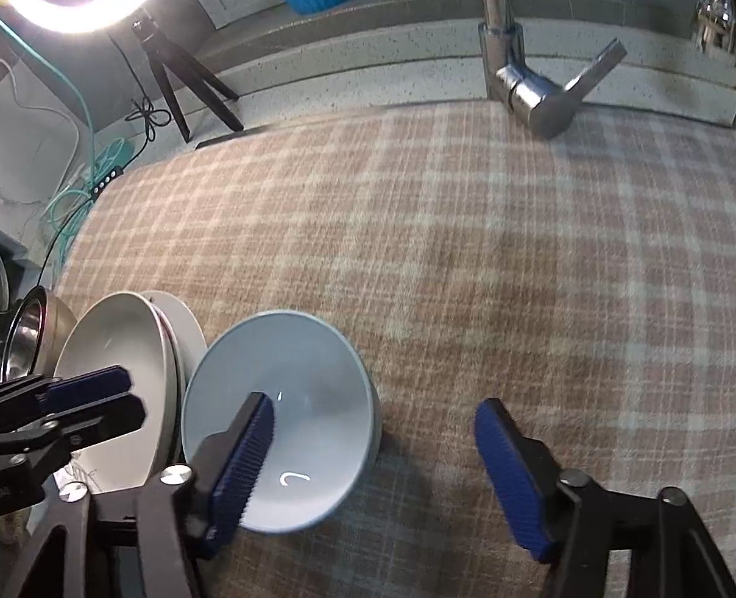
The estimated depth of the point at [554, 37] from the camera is 0.308 m.
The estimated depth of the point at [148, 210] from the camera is 0.377 m.
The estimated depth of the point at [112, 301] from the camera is 0.253 m.
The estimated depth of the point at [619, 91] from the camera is 0.285 m.
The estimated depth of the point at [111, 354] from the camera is 0.263 m.
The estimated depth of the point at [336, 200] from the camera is 0.283 m.
